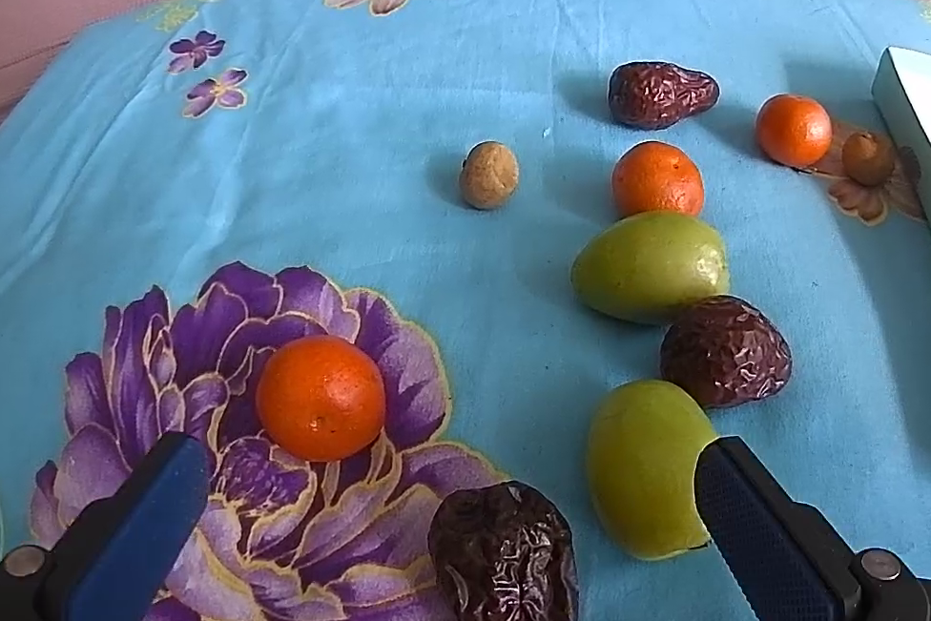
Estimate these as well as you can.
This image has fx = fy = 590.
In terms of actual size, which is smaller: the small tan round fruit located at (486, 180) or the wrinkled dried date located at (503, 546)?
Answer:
the small tan round fruit
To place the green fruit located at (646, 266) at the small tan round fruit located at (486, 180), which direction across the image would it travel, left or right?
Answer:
left
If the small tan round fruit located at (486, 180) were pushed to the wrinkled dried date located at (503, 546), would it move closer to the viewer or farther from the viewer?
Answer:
closer
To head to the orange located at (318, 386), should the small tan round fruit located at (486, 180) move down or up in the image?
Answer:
down
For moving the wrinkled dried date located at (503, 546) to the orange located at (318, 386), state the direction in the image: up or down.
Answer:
up
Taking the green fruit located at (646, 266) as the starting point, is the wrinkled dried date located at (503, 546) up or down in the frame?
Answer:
down
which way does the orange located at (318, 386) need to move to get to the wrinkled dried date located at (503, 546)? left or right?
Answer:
right
